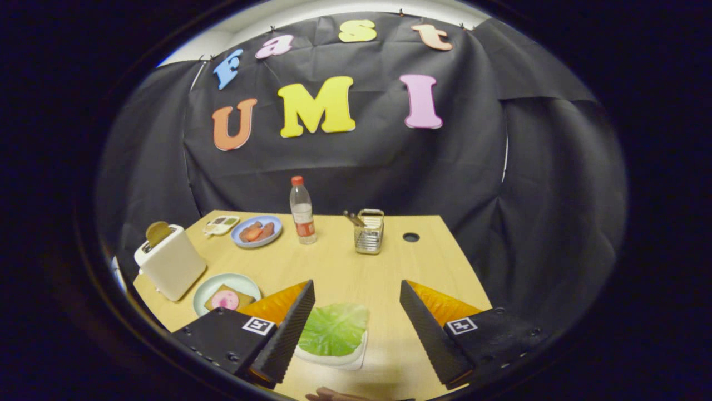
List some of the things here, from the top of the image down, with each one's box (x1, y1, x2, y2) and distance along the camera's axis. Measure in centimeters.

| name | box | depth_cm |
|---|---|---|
| colorful foam letter | [399, 75, 443, 129] | 62.7 |
| colorful foam letter | [278, 76, 355, 138] | 64.1 |
| colorful foam letter | [212, 98, 257, 151] | 68.8 |
| clear plastic bottle | [290, 176, 317, 244] | 47.8 |
| metal wire basket | [354, 209, 384, 255] | 46.7 |

